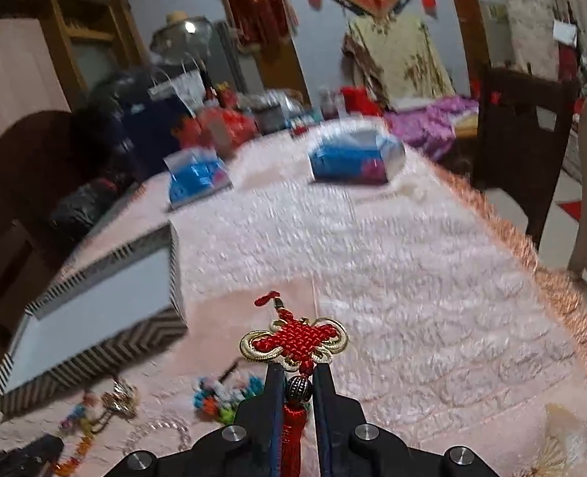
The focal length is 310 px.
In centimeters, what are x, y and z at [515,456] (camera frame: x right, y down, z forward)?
(13.6, 12.0, 11.2)

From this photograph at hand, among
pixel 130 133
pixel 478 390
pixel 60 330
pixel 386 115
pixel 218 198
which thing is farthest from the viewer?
pixel 386 115

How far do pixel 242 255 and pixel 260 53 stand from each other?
2.713 metres

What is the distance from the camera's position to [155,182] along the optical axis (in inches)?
35.35

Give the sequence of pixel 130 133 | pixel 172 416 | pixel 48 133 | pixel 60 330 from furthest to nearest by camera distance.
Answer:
pixel 48 133 → pixel 130 133 → pixel 60 330 → pixel 172 416

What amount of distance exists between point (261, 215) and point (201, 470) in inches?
16.53

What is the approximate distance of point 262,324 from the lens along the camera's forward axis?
0.884 ft

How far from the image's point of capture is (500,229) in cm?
29.0

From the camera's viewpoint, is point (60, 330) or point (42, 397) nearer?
point (42, 397)

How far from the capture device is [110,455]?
0.580 feet

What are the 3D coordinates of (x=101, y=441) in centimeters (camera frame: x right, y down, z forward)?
(-17.5, 17.2, 19.0)

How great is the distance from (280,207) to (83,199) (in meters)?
0.870

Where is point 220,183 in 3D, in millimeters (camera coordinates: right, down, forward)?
(-147, -115, 609)

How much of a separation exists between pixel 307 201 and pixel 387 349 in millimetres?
289

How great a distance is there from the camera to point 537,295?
8.11 inches

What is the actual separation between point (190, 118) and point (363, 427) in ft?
3.443

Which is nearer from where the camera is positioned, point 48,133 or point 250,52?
point 48,133

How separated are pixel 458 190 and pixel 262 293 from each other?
11.86 inches

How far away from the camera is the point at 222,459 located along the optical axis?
0.059 m

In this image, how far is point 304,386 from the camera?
110 mm

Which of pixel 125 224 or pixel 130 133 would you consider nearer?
pixel 125 224

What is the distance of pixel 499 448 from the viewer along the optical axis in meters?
0.121

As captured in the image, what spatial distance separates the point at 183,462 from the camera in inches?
2.34
